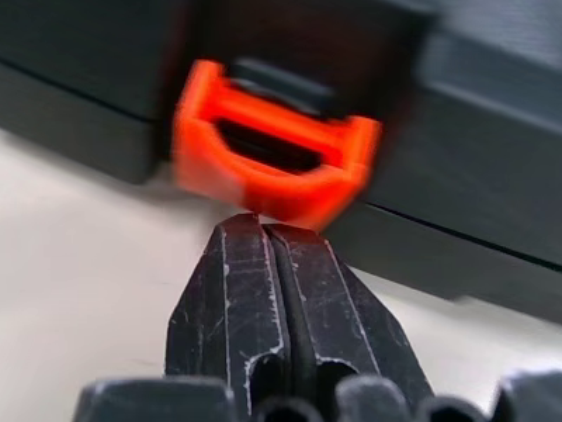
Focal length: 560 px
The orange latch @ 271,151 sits 0.10 metres from the camera.
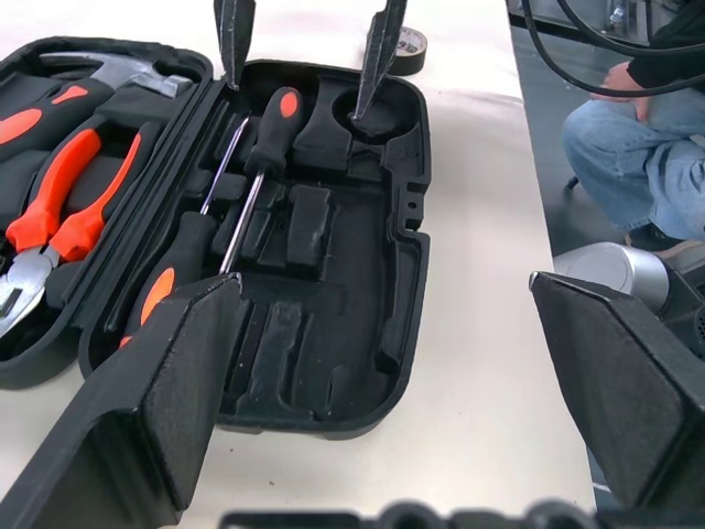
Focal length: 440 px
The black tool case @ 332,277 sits 0.23 metres from the camera.
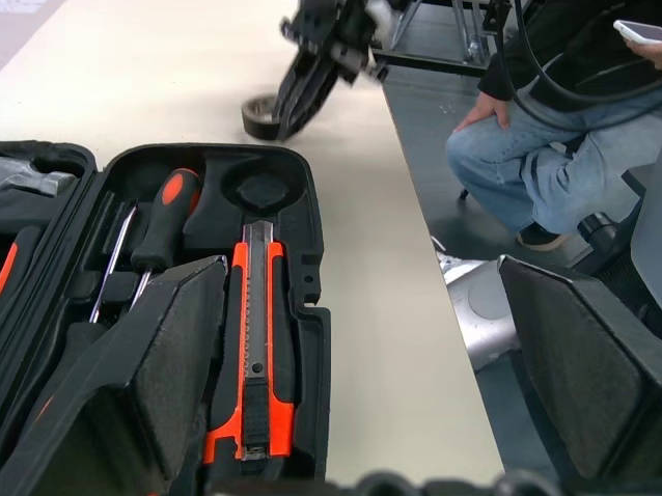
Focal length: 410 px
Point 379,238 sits 0.29 metres from the camera.
